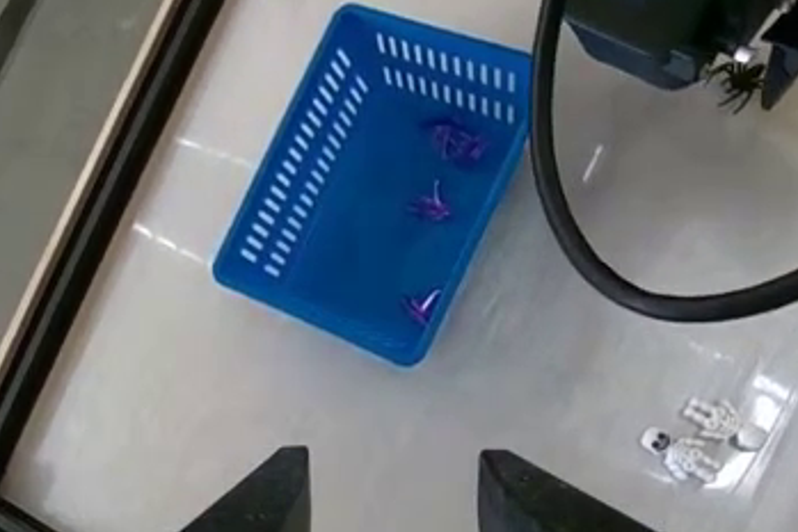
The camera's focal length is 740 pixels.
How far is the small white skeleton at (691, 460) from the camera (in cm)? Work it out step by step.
True size ≈ 3.0 cm
Endpoints: (662, 432), (711, 480)
Size in pixels = √((711 - 662)² + (480 - 432)²) = 69 px
Depth = focal length · true size / size in pixels = 740 · 3.0 / 69 = 32.2 cm
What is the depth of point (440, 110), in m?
0.394
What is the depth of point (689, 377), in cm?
34.4
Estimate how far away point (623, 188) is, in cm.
36.7
